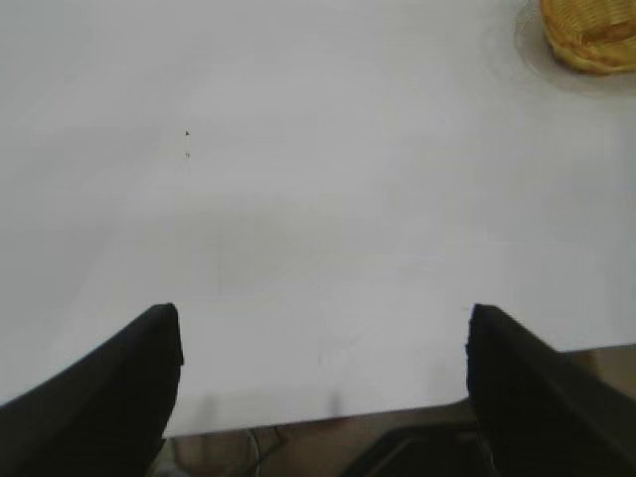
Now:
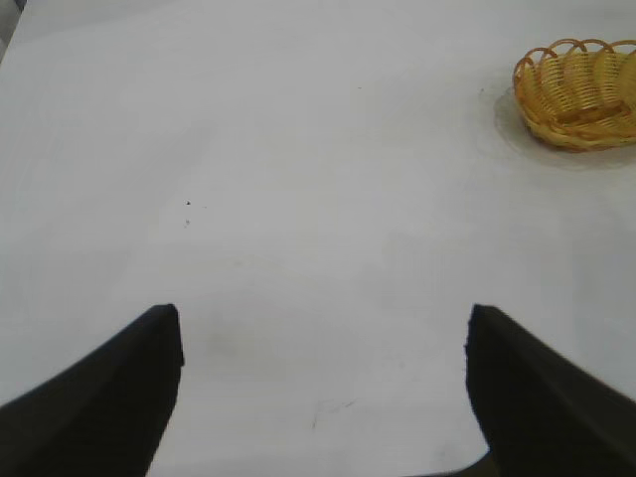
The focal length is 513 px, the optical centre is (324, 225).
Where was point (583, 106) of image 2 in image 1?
[613, 21]
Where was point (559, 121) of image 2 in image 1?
[584, 39]
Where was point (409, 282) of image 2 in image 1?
[414, 220]
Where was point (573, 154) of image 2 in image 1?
[595, 77]
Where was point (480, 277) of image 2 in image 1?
[486, 215]
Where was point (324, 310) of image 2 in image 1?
[328, 249]
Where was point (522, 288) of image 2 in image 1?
[527, 227]
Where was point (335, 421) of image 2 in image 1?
[338, 357]
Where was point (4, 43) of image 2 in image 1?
out of view
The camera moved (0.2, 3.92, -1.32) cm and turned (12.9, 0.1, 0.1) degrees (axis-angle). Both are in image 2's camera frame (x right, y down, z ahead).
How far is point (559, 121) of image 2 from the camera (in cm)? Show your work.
In image 1: (584, 39)
Lens distortion: small
With the camera's turn undone = (584, 39) rotated by (-12.9, -0.1, -0.1) degrees = (569, 161)
Shift in y = 161 − 121 = 40 px
Pixels from centre = 161 − 225 = -64 px
Depth = (focal length × move down − pixels from centre × move ahead) / shift = (513 × 3.92 − (-64) × (-1.32)) / 40 = (2010.96 − 84.48) / 40 = 1926.48 / 40 = 48.2 cm
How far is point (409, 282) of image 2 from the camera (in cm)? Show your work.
In image 1: (414, 220)
Lens distortion: small
With the camera's turn undone = (414, 220) rotated by (-12.9, -0.1, -0.1) degrees = (415, 337)
Shift in y = 337 − 282 = 55 px
Pixels from centre = 337 − 225 = 112 px
Depth = (focal length × move down − pixels from centre × move ahead) / shift = (513 × 3.92 − 112 × (-1.32)) / 55 = (2010.96 − (-147.84)) / 55 = 2158.8 / 55 = 39.3 cm
